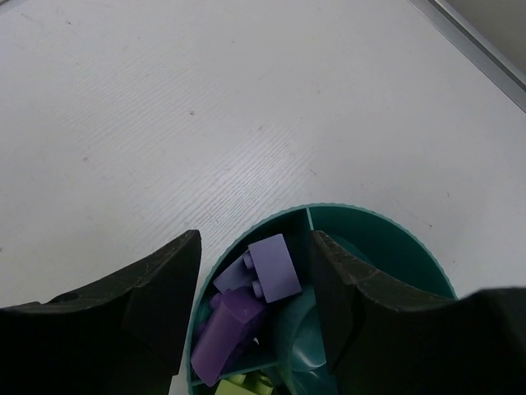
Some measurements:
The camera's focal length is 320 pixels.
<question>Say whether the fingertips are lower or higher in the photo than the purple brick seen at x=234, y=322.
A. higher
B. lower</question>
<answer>A. higher</answer>
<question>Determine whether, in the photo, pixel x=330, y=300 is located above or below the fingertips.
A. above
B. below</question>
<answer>B. below</answer>
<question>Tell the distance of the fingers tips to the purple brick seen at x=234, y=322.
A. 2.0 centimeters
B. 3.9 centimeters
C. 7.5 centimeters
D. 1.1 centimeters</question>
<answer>B. 3.9 centimeters</answer>
